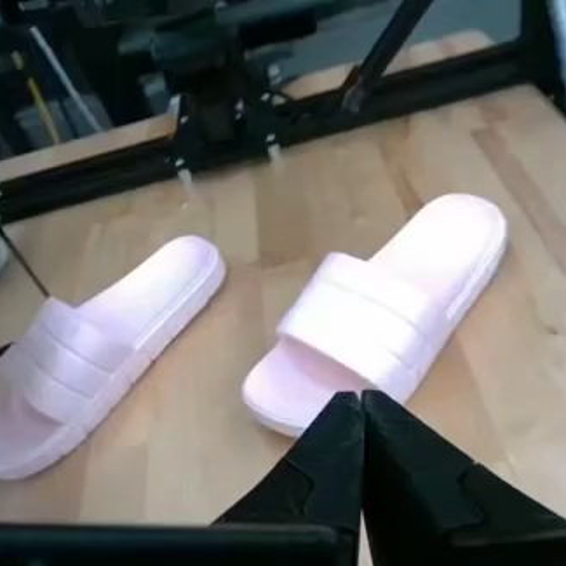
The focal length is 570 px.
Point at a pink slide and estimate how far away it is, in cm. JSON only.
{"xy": [370, 321], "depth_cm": 36.4}
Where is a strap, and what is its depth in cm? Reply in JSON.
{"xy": [56, 366], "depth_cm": 40.5}
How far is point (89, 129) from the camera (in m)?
0.961
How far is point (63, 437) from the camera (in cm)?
40.5
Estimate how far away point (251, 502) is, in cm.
6.4
